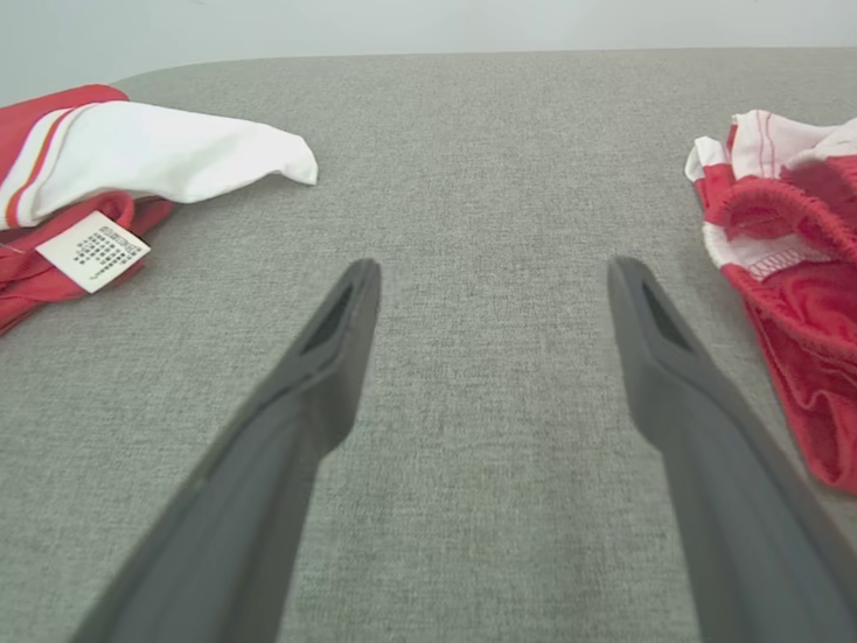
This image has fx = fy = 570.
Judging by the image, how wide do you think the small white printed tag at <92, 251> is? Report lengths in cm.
~2.7 cm
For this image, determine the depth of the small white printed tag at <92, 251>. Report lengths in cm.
~22.0 cm
